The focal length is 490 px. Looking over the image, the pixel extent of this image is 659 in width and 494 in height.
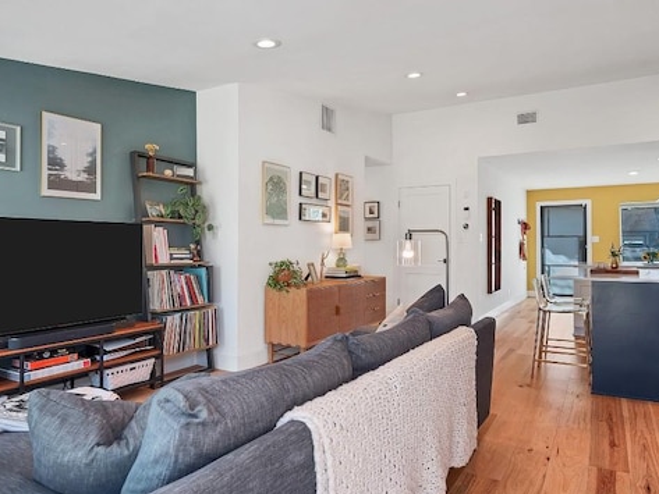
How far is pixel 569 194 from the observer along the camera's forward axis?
9.07 metres

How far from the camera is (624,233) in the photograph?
28.1 ft

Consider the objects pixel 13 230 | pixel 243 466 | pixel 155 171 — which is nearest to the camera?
pixel 243 466

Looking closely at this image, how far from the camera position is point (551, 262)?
945 cm

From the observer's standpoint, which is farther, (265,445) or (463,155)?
(463,155)

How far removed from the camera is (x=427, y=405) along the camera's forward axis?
6.09ft

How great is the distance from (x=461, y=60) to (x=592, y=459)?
316 cm

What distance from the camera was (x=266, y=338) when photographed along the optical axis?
4.66 metres

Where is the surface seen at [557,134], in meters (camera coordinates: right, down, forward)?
(2.49, -1.23, 5.13)

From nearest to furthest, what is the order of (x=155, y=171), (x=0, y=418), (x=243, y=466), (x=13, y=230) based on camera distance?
(x=243, y=466) < (x=0, y=418) < (x=13, y=230) < (x=155, y=171)

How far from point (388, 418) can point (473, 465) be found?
3.93 ft

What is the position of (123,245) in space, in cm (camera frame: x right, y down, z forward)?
(-156, -1, 379)

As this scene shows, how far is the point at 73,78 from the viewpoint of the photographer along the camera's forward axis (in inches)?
153

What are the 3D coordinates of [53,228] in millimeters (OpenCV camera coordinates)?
(-1872, -125, 3422)

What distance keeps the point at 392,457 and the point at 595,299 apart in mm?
2597

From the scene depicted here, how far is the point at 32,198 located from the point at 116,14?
1468 millimetres

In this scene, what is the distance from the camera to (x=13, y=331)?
3178 millimetres

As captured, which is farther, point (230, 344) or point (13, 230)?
point (230, 344)

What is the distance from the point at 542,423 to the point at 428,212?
137 inches

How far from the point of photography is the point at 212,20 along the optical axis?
3.21 meters

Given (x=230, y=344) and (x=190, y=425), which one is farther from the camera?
(x=230, y=344)

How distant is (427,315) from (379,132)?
4.07 metres

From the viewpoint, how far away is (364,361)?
1790 millimetres
